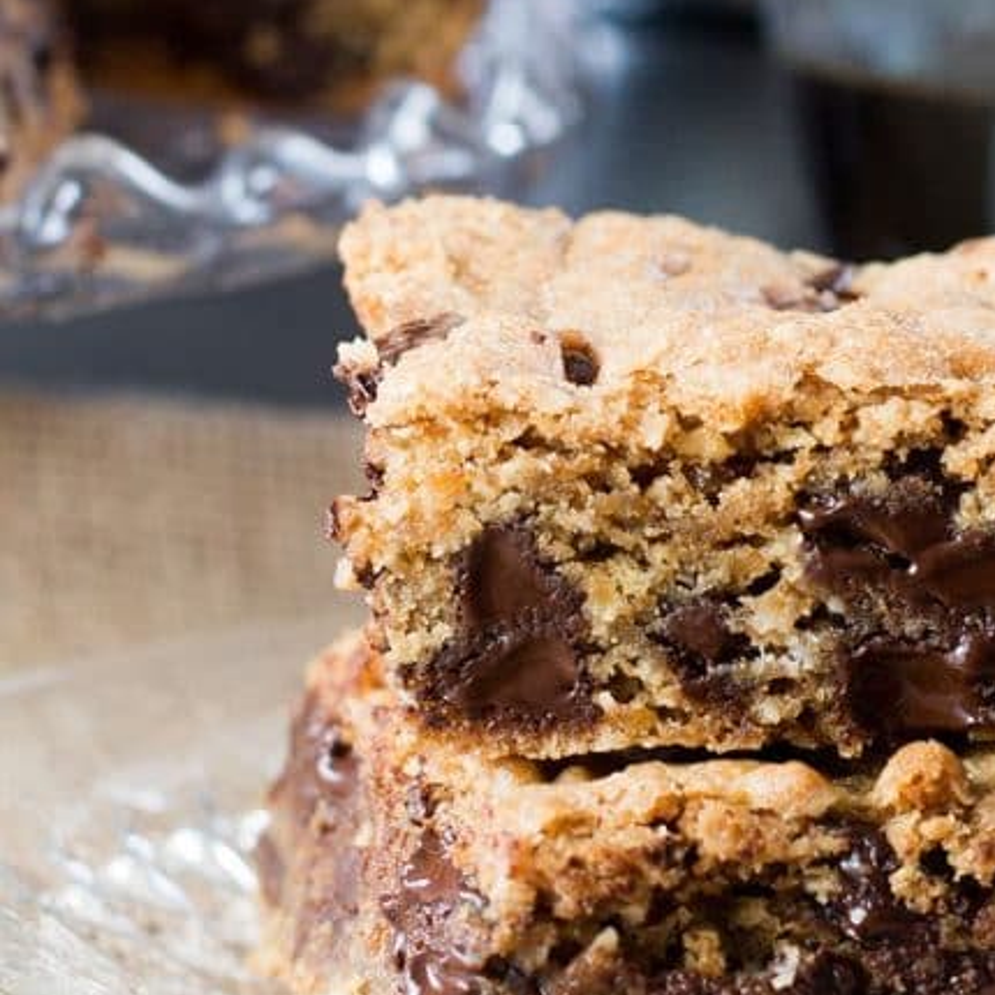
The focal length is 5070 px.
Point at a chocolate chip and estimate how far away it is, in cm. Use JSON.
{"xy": [512, 639], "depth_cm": 32.4}
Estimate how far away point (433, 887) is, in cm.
32.3
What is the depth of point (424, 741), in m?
0.327
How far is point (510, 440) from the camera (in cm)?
32.3
